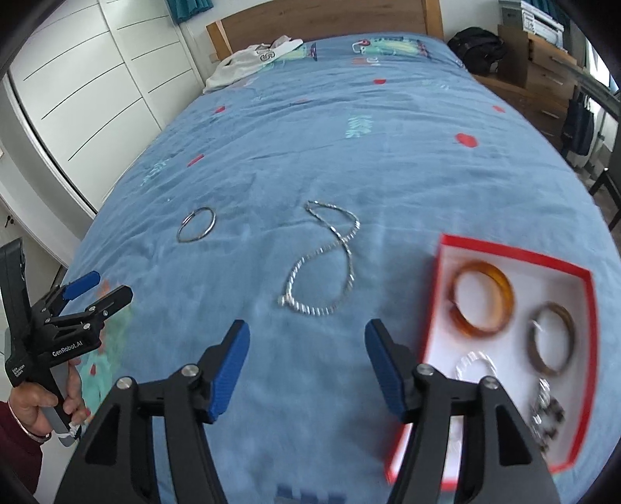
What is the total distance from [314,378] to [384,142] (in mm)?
346

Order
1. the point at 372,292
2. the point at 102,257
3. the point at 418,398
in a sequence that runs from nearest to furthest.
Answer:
the point at 418,398
the point at 372,292
the point at 102,257

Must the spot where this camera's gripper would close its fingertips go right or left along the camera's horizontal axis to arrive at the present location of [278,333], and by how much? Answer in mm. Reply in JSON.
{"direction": "left", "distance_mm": 27}

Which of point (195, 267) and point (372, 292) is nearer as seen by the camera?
point (372, 292)

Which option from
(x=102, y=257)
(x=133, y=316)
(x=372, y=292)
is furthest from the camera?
(x=102, y=257)

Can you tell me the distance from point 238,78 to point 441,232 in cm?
127.6

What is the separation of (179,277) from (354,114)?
17.09 inches

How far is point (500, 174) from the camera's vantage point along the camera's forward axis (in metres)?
0.24

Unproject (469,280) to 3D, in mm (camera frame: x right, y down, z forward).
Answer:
(156, 19, 190)

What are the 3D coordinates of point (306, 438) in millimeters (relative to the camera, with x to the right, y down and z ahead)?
(-1, 144, 153)

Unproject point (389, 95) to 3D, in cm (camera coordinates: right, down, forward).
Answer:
(19.9, -40.2, 45.1)

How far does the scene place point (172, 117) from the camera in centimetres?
120.3

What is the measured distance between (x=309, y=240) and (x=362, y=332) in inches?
4.45

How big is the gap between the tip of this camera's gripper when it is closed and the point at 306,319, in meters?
0.08

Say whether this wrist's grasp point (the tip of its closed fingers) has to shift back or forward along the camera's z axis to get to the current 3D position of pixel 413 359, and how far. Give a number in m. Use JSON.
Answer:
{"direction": "back", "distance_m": 0.050}

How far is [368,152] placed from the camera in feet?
1.06

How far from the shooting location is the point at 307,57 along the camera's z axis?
869 mm

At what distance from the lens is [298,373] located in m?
0.18

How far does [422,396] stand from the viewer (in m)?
0.06

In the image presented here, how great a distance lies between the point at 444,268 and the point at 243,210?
25.5cm

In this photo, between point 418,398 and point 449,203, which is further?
point 449,203

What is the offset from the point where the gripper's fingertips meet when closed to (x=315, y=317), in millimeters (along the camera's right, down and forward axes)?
(6, 14, 77)

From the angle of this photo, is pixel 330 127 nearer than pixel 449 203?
No

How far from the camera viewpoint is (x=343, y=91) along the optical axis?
50.9 centimetres

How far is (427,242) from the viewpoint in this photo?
220 mm

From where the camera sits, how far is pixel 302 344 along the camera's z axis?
196 mm

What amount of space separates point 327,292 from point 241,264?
4.25 inches
